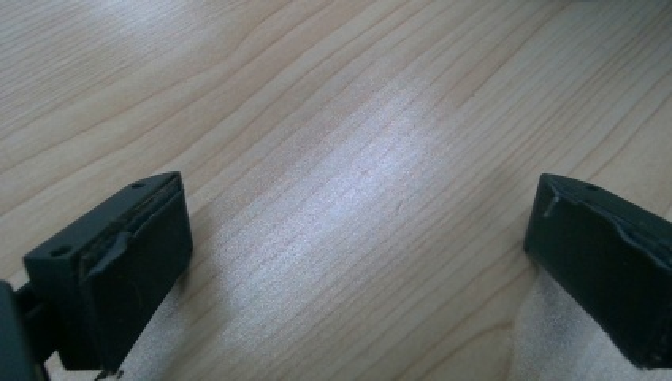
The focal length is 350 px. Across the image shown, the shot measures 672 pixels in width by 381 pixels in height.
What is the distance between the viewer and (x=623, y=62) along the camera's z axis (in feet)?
0.412

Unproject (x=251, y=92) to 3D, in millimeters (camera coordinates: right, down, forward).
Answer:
(-29, -33, 117)

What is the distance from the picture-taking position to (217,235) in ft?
0.320

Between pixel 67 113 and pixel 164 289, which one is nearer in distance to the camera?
pixel 164 289

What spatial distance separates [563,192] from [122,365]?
110 millimetres

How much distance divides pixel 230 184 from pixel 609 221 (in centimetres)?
9.1

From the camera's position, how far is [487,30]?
0.427ft

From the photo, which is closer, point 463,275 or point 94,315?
point 94,315

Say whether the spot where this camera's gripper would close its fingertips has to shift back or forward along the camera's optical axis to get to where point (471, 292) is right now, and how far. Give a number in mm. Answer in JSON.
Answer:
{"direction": "back", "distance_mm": 18}

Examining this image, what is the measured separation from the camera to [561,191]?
7.2 centimetres

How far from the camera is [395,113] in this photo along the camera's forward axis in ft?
0.377

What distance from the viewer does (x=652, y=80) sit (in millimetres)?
123

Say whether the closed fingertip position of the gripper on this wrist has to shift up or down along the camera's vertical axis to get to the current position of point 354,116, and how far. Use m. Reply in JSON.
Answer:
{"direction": "up", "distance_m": 0.026}

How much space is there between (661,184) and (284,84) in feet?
0.409

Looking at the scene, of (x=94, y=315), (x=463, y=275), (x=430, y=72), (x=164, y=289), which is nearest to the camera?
(x=94, y=315)

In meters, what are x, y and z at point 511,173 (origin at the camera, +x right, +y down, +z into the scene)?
(0.055, -0.005, 0.107)

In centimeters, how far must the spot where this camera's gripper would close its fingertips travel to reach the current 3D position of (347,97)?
3.4

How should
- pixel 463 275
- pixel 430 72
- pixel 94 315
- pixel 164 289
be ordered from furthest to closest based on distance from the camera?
pixel 430 72
pixel 463 275
pixel 164 289
pixel 94 315

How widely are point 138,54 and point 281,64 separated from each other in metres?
0.051

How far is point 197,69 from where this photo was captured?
0.395 ft

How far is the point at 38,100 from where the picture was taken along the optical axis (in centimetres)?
11.4

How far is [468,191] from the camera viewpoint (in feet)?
0.343

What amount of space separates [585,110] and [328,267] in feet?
0.337

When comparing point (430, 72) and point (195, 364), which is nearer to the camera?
point (195, 364)

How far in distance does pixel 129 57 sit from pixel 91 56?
0.54 inches

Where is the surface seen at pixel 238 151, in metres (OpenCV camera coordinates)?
(-0.031, -0.012, 0.108)

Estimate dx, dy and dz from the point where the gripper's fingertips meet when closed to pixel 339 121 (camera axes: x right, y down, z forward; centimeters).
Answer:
(-0.9, -2.5, 0.2)
